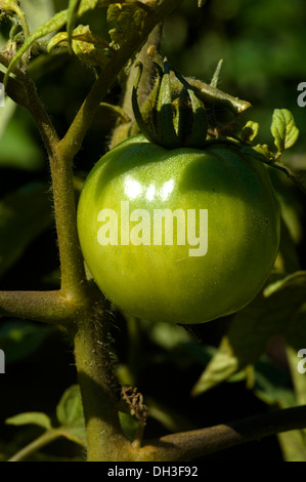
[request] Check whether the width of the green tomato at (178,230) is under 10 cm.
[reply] yes
